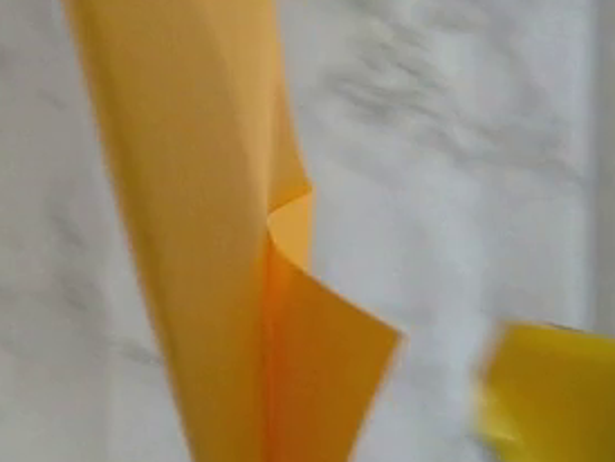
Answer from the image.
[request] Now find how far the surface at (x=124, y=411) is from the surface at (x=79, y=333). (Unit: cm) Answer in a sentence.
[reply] Between the surface at (x=79, y=333) and the surface at (x=124, y=411), the distance is 3.1 centimeters.
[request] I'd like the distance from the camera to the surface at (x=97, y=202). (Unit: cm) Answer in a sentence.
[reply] The distance between the lens and the surface at (x=97, y=202) is 26.9 centimeters.
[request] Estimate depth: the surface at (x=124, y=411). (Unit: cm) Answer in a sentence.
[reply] From the viewpoint of this photo, the surface at (x=124, y=411) is 27.3 centimeters away.
